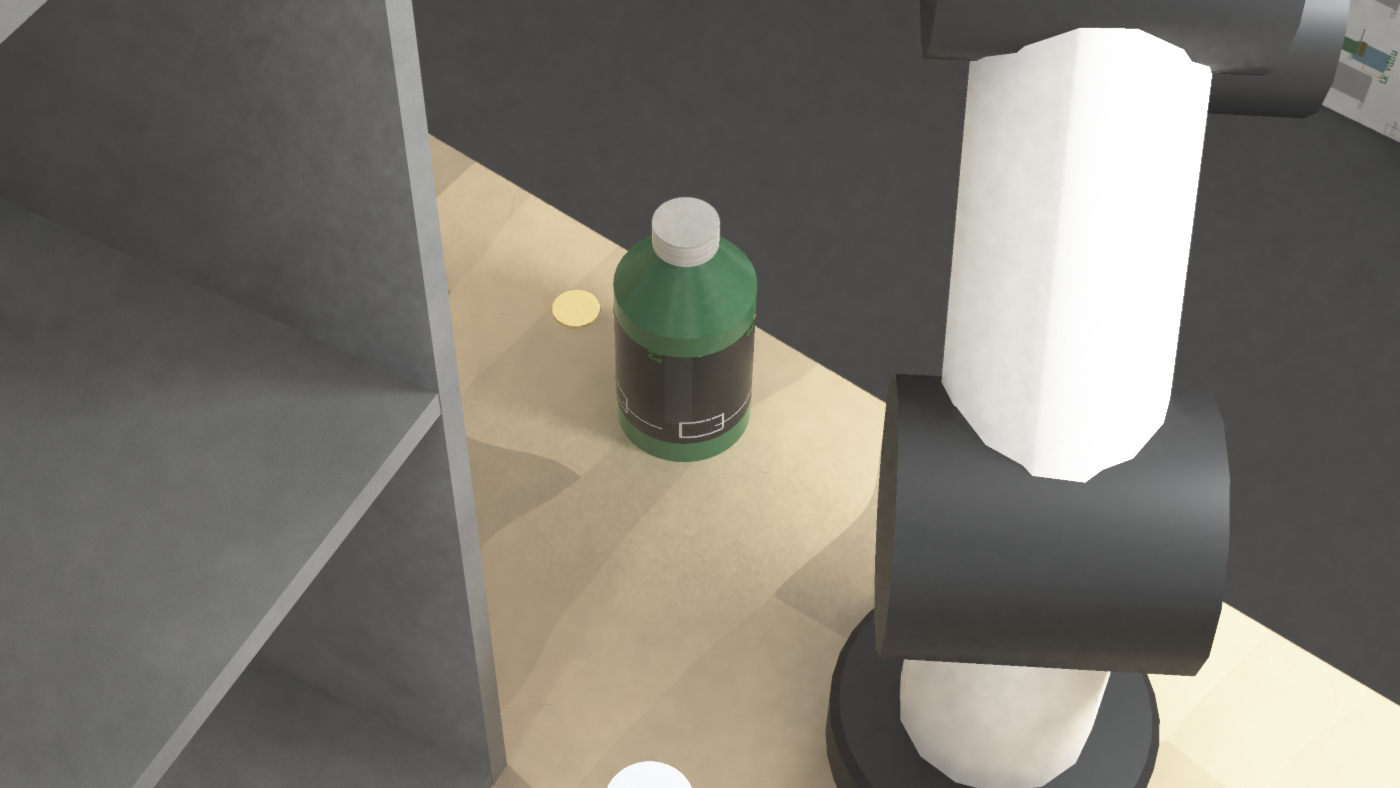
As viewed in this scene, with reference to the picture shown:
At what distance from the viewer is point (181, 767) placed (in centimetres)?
90.0

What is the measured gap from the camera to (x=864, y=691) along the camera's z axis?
90.0 cm

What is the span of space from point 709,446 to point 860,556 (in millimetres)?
91

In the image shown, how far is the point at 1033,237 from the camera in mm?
712

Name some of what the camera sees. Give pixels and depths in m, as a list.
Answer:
- bottle [684, 336]: 0.942 m

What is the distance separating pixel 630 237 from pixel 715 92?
0.706 ft

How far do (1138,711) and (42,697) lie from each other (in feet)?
1.551

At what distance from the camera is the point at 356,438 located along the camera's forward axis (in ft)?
2.227

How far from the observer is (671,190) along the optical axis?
204.8cm

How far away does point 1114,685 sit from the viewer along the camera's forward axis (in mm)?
903

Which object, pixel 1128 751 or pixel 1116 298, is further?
pixel 1128 751

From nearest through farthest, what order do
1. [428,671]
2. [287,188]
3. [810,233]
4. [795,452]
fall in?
[287,188], [428,671], [795,452], [810,233]

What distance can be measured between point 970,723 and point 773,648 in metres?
0.141

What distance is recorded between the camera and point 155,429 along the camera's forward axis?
68.0 cm

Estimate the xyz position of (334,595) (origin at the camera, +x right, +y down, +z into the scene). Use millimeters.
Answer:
(-147, 81, 847)

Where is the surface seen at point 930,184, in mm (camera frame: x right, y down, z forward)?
(226, -205, 2058)

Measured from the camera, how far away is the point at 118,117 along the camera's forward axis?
0.664 metres

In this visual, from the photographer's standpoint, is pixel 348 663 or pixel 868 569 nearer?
pixel 348 663
